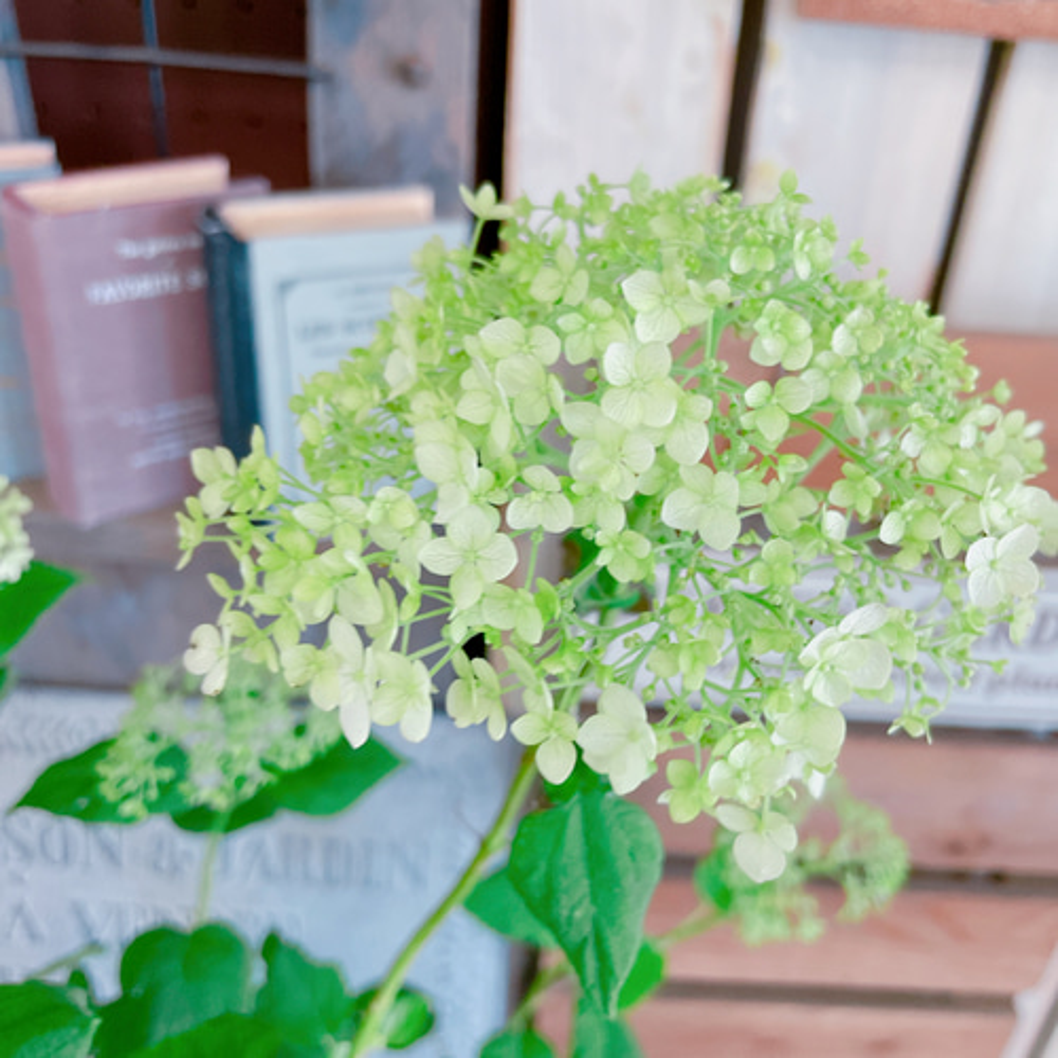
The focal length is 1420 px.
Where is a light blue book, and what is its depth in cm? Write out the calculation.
Pixel: (303, 293)
Edges: (223, 432), (386, 189)
Size in the image = sqrt((386 - 223)^2 + (432 - 189)^2) = 293 px
Real size: about 9.1 cm
Depth = focal length * real size / size in the image = 1420 * 9.1 / 293 = 44.1 cm
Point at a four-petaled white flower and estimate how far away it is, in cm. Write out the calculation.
Pixel: (345, 680)
Edges: (337, 616), (354, 745)
Size in the image = sqrt((354 - 337)^2 + (745 - 616)^2) = 130 px
Real size: about 2.9 cm
Depth = focal length * real size / size in the image = 1420 * 2.9 / 130 = 31.7 cm
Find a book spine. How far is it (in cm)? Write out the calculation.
Pixel: (231, 333)
Edges: (212, 210), (242, 455)
Size in the image = sqrt((242 - 212)^2 + (455 - 210)^2) = 247 px
Real size: about 7.7 cm
Depth = focal length * real size / size in the image = 1420 * 7.7 / 247 = 44.3 cm
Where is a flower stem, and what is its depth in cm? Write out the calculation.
Pixel: (208, 872)
Edges: (197, 925), (225, 815)
Size in the image = sqrt((225 - 197)^2 + (925 - 815)^2) = 114 px
Real size: about 3.8 cm
Depth = focal length * real size / size in the image = 1420 * 3.8 / 114 = 47.3 cm
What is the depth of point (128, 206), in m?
0.426
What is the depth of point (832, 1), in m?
0.431
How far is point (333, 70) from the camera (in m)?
0.458
